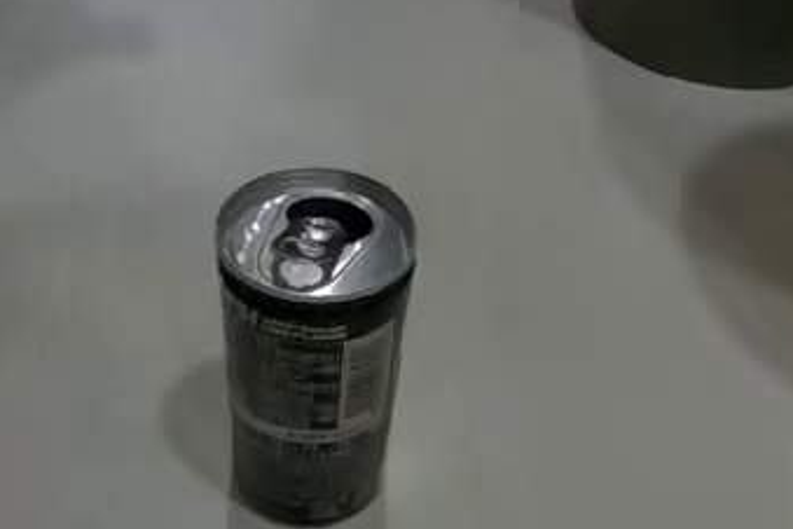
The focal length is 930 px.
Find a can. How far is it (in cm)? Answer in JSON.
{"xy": [314, 291], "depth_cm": 21.8}
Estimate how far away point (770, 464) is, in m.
0.317
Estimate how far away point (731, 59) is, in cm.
46.1
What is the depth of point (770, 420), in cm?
33.0
